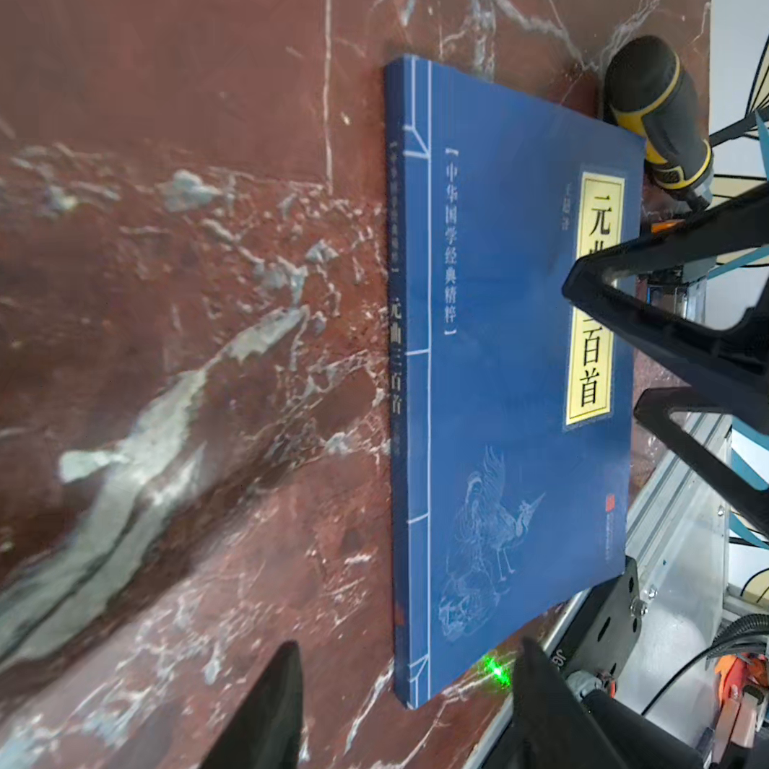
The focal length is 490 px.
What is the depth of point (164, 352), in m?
0.10
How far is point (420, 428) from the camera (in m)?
0.15
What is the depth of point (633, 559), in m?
0.29
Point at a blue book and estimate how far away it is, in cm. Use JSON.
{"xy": [512, 177], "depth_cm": 15.5}
